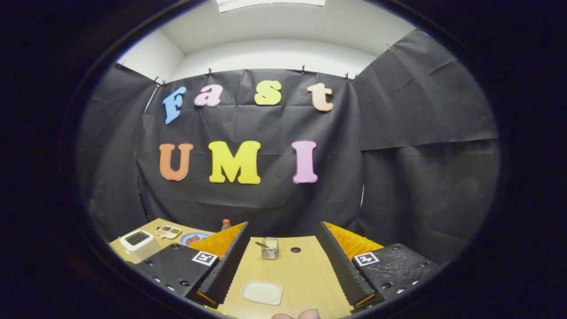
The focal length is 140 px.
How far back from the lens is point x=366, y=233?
Roughly 28.7 inches.
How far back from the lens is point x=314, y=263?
Roughly 18.7 inches.
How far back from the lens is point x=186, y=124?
Roughly 33.0 inches.
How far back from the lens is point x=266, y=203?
Roughly 34.7 inches.
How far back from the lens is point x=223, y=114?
Roughly 34.5 inches.
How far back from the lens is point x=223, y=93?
Roughly 34.9 inches.
